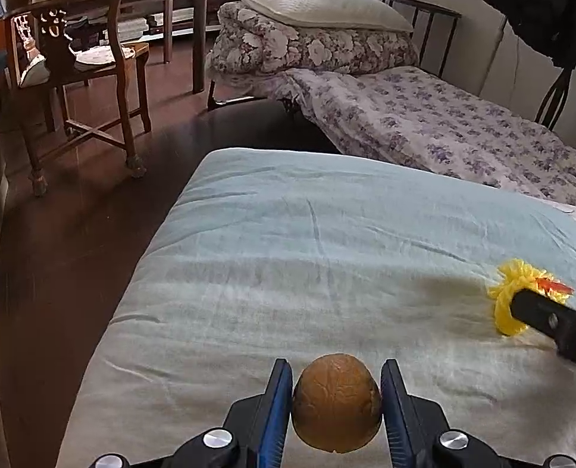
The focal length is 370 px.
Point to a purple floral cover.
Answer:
[455,136]

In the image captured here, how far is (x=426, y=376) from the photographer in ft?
0.547

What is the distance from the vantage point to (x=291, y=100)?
3.551 feet

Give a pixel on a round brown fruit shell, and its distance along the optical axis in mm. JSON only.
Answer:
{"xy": [336, 409], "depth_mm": 93}

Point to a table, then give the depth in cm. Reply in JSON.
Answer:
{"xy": [200, 22], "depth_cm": 168.6}

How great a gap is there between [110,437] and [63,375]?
28.03 inches

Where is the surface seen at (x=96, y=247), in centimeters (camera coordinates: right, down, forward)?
(-56.2, 2.5, 96.6)

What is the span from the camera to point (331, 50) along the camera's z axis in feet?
3.922

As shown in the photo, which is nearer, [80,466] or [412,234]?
[80,466]

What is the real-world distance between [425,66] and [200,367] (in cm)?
194.3

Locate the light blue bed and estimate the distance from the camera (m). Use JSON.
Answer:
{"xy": [312, 243], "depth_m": 0.238}

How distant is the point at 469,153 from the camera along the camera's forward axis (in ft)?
2.395

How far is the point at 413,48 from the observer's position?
140.9 centimetres

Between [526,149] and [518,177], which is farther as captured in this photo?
[526,149]

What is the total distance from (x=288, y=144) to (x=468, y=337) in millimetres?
1335

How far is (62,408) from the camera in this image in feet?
1.988

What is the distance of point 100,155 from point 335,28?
1048mm

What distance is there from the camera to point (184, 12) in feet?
9.033

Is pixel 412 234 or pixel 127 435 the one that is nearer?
pixel 127 435

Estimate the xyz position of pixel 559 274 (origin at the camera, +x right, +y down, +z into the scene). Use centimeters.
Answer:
(21.4, 2.6, 23.0)

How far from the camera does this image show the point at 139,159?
1.245 metres
